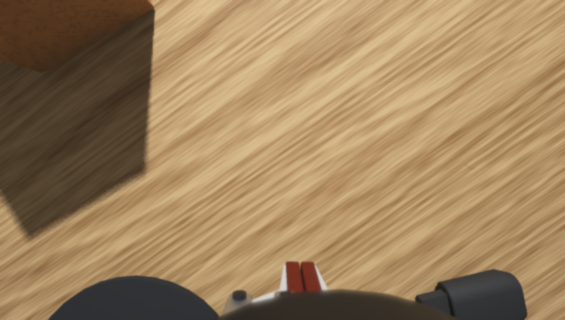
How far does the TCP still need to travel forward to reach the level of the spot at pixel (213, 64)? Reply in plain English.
That'd be 1.8 cm.
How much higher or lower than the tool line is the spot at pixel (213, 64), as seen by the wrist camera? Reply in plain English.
10.1 cm up in the tool frame.
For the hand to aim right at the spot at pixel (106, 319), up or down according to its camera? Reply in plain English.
Go down.
